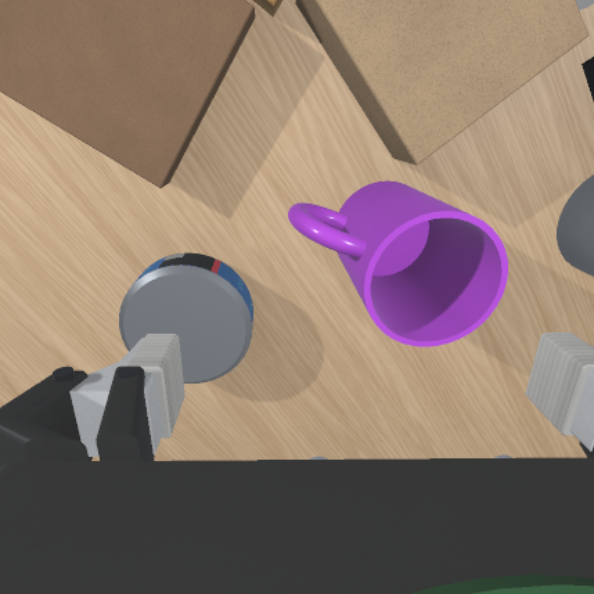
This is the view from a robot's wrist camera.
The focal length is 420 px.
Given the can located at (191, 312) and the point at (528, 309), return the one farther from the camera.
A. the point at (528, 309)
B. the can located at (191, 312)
A.
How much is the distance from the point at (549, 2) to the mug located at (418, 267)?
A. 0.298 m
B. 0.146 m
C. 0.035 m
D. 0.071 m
B.
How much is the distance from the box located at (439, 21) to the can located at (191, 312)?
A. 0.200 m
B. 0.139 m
A.
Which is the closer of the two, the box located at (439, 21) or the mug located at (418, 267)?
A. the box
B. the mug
A.
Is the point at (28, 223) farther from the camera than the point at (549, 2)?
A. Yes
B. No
A.
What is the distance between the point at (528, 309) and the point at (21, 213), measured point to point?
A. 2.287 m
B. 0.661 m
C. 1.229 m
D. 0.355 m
D.
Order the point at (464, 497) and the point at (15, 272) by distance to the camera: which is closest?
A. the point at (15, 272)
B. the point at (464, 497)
B.
